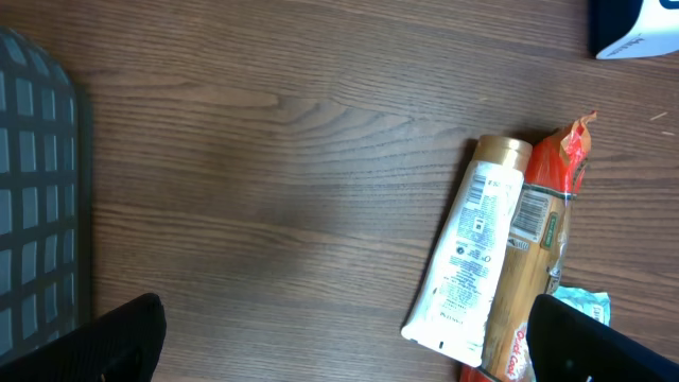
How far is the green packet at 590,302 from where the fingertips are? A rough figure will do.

The green packet at 590,302 is 38 cm away.

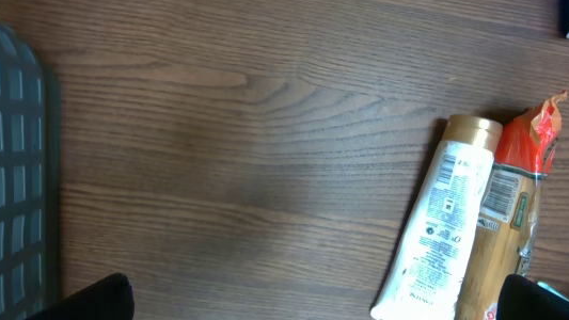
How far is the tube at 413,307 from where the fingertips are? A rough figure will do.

The tube at 413,307 is 27 cm away.

